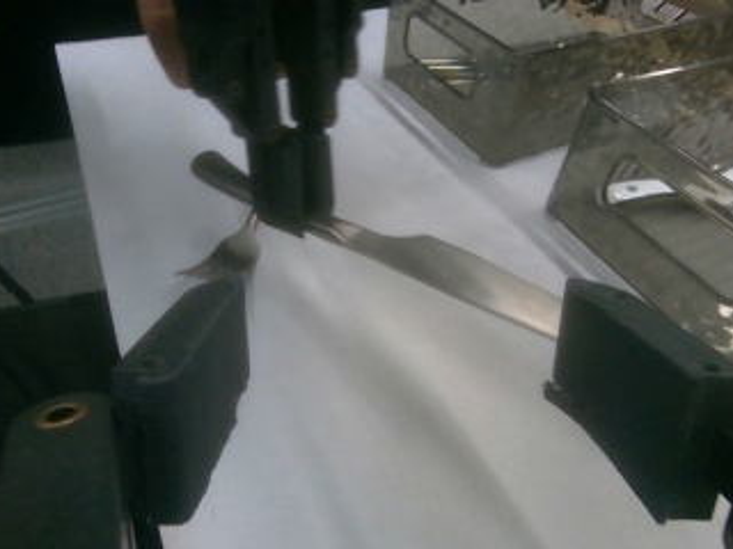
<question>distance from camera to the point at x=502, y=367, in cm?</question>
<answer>22.6</answer>
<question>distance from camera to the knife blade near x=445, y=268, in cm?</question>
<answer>20.5</answer>
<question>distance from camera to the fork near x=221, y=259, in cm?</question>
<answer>25.7</answer>
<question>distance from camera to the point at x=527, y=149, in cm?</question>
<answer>33.5</answer>
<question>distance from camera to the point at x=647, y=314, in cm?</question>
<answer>8.4</answer>
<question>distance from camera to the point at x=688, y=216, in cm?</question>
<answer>30.3</answer>
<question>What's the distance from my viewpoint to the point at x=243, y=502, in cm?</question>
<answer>17.8</answer>
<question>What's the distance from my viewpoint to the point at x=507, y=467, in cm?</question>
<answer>19.5</answer>
